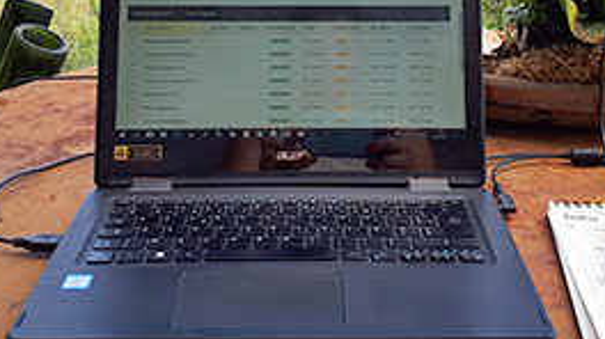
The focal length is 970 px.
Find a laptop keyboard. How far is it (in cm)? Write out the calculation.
Location: (285, 232)
Opposite edges: (97, 232), (473, 232)
Size in the image = 473 - 97 = 376 px
True size ≈ 25.8 cm
Distance = focal length × true size / size in the image = 970 × 25.8 / 376 = 66.6 cm
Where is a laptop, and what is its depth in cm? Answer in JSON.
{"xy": [287, 147], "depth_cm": 74.2}
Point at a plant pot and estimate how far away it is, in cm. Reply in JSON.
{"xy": [585, 101], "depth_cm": 86.1}
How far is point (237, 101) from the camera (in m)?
0.745
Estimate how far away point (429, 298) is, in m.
0.591
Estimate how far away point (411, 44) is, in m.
0.751
